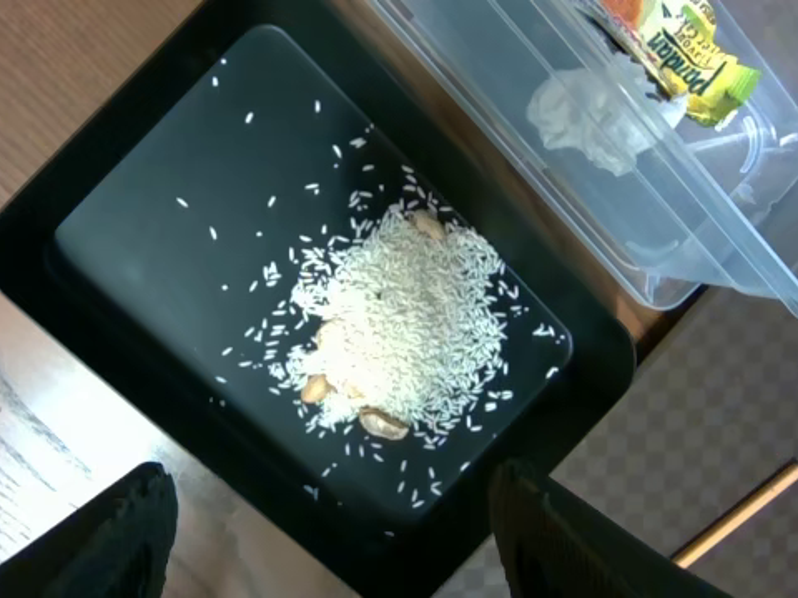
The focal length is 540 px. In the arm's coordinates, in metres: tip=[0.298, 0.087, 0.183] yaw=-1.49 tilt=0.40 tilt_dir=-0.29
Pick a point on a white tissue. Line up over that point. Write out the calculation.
White tissue: pixel (587, 123)
Going straight down, the gripper lands at: (271, 332)
Gap right in the image ≈ 0.137 m
Gap up in the image ≈ 0.100 m
Image right, in the arm's axes = (cos(yaw), sin(yaw)) = (cos(-1.49), sin(-1.49)) = (0.081, -0.997)
Image up, in the arm's axes = (-sin(yaw), cos(yaw)) = (0.997, 0.081)
Move = gap right · image right + gap up · image up = 0.137 · (0.081, -0.997) + 0.100 · (0.997, 0.081) = (0.111, -0.128) m
New position = tip + move = (0.298, 0.087) + (0.111, -0.128) = (0.409, -0.041) m
Length of the move = √(0.111² + (-0.128)²) = 0.169 m
Lined up before the move (within 0.02 m)? 0.169 ≥ 0.02, so no
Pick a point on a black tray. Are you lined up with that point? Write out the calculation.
Black tray: pixel (108, 263)
Going straight down, the gripper lands at: (271, 332)
Gap right in the image ≈ -0.081 m
Gap up in the image ≈ 0.036 m
Image right, in the arm's axes = (cos(yaw), sin(yaw)) = (cos(-1.49), sin(-1.49)) = (0.081, -0.997)
Image up, in the arm's axes = (-sin(yaw), cos(yaw)) = (0.997, 0.081)
Move = gap right · image right + gap up · image up = -0.081 · (0.081, -0.997) + 0.036 · (0.997, 0.081) = (0.029, 0.084) m
New position = tip + move = (0.298, 0.087) + (0.029, 0.084) = (0.327, 0.171) m
Length of the move = √(0.029² + 0.084²) = 0.089 m
Lined up (within 0.02 m)? 0.089 ≥ 0.02, so no
